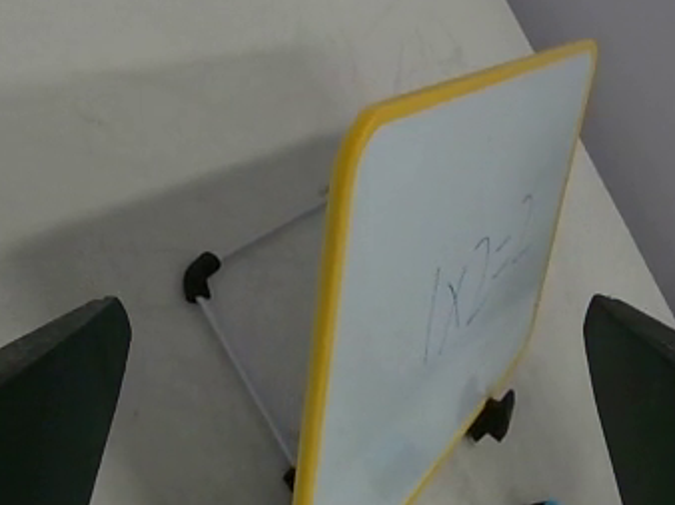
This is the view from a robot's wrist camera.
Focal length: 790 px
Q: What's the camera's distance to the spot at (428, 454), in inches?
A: 15.2 in
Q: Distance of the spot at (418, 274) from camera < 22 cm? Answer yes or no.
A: no
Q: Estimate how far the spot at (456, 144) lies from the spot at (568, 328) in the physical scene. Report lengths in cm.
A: 40.2 cm
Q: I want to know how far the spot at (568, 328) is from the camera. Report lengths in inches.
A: 25.8 in
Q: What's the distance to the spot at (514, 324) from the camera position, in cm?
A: 48.4 cm
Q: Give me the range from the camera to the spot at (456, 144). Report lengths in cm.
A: 29.6 cm
